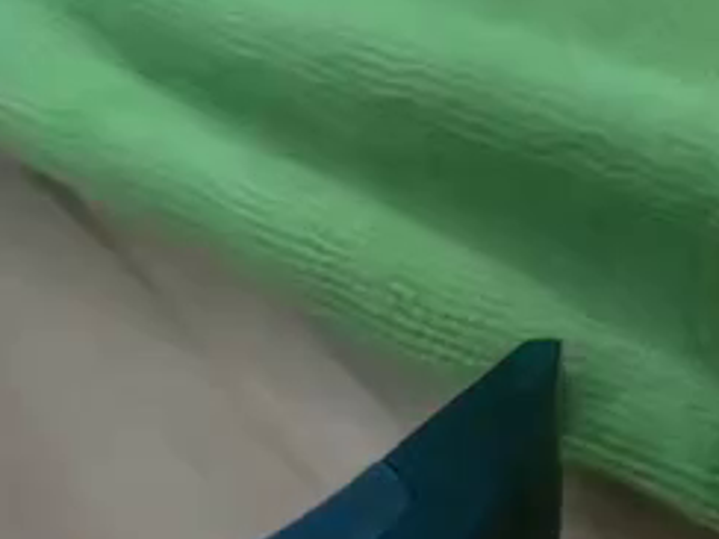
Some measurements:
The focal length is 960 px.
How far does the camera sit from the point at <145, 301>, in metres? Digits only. 0.144
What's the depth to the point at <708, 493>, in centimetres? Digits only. 10.5
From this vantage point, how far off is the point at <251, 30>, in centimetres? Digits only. 13.1
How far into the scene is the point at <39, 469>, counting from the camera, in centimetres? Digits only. 14.5
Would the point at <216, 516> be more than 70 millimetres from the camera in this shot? Yep.
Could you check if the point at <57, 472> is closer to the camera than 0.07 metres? Nope.
